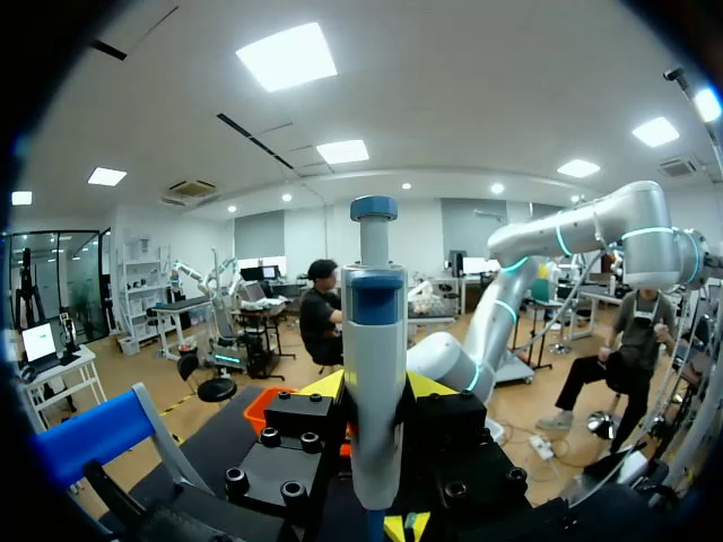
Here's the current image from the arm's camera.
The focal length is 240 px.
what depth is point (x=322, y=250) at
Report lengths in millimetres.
5369 millimetres.
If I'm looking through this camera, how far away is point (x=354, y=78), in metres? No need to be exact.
1.39 metres.
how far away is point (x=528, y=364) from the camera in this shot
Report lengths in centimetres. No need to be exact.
205 centimetres.
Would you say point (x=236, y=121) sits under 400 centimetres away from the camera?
Yes.
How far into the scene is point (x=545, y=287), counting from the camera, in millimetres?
2002 millimetres.
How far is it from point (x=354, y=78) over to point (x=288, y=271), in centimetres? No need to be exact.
468 centimetres.
